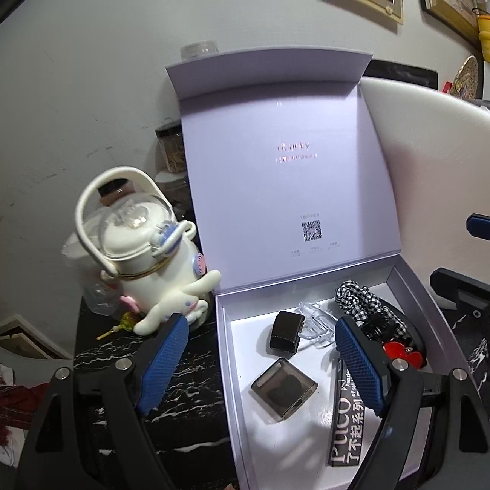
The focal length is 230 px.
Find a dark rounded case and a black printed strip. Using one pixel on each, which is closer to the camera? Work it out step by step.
Dark rounded case: pixel (286, 334), depth ≈ 21.4 cm
Black printed strip: pixel (347, 422), depth ≈ 15.7 cm
Comparison: 15.7 < 21.4
Closer: black printed strip
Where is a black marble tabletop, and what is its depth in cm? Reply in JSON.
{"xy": [185, 396], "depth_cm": 21.2}
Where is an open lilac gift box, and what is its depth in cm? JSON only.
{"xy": [234, 415], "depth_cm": 16.5}
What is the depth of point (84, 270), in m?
0.21
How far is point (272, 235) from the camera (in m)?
0.23
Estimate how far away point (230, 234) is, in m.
0.23
